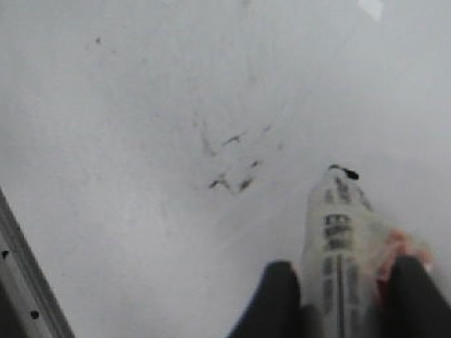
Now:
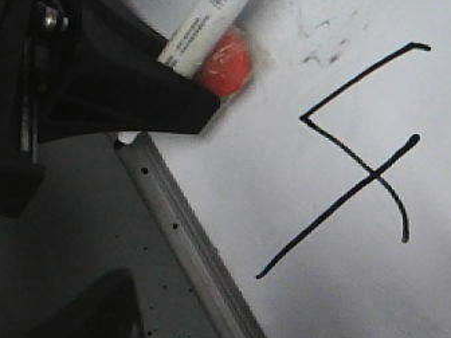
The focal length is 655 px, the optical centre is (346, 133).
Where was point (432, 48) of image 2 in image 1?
[360, 176]
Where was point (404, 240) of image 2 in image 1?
out of view
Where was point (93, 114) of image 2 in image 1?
moved
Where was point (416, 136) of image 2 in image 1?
hidden
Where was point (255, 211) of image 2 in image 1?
out of view
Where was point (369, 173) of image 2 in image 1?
hidden
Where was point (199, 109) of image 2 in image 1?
moved
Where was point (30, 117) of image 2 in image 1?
moved
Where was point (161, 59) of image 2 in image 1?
moved
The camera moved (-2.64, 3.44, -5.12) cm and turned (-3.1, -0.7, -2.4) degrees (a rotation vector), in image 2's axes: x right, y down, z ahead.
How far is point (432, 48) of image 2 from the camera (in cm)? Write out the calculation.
Same point in image 1: (360, 176)
Lens distortion: small
Without the rotation = (360, 176) rotated by (3.1, 0.7, 2.4) degrees = (367, 141)
Parallax in y = 141 − 48 = 93 px
Pixels from centre = 141 − 133 = 8 px
Depth = (focal length × move down − pixels from centre × move ahead) ÷ parallax = (655 × 3.44 − 8 × (-5.12)) ÷ 93 = (2253.2 − (-40.96)) ÷ 93 = 2294.16 ÷ 93 = 24.7 cm
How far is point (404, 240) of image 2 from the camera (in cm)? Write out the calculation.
Same point in image 1: out of view, so can't triangulate
Depth by eye ≈ 25.5 cm
